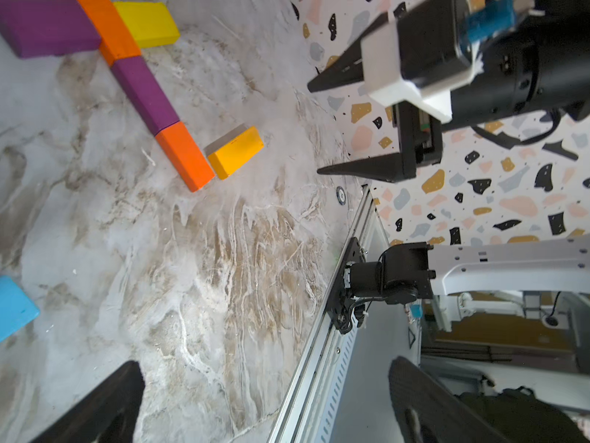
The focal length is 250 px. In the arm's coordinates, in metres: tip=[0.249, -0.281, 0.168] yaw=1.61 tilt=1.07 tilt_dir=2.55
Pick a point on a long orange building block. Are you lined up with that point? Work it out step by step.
Long orange building block: pixel (119, 47)
Where the gripper would land if lowered vertically: (122, 344)
Offset right in the image ≈ -0.048 m
Offset up in the image ≈ 0.224 m
Image right, in the arm's axes = (cos(yaw), sin(yaw)) = (cos(1.61), sin(1.61)) = (-0.039, 0.999)
Image up, in the arm's axes = (-sin(yaw), cos(yaw)) = (-0.999, -0.039)
Move = offset right × image right + offset up × image up = -0.048 × (-0.039, 0.999) + 0.224 × (-0.999, -0.039) = (-0.222, -0.057) m
Goal = tip + move = (0.249, -0.281) + (-0.222, -0.057) = (0.027, -0.338) m
Length of the move = √((-0.222)² + (-0.057)²) = 0.229 m
Lined up (within 0.02 m)? 0.229 ≥ 0.02, so no
